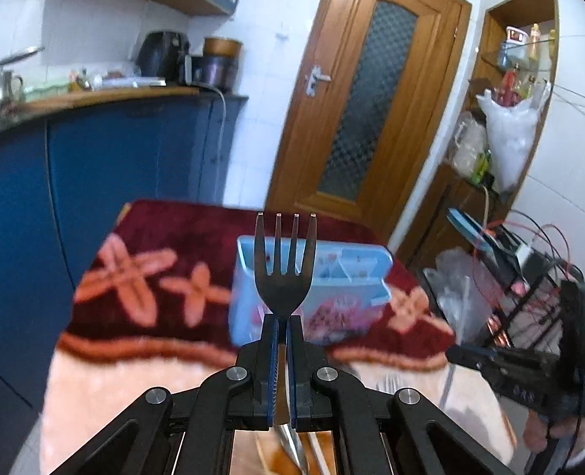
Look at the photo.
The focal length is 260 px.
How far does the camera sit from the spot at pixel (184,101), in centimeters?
I'd say 85.2 centimeters.

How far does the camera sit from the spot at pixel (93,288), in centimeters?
I'd say 25.9 centimeters.

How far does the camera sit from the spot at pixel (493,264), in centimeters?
I'd say 43.6 centimeters.

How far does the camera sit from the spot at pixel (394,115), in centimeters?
I'd say 129.7 centimeters.

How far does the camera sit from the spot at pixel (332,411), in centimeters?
I'd say 6.5 centimeters.

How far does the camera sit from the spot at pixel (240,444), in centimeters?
I'd say 17.6 centimeters.

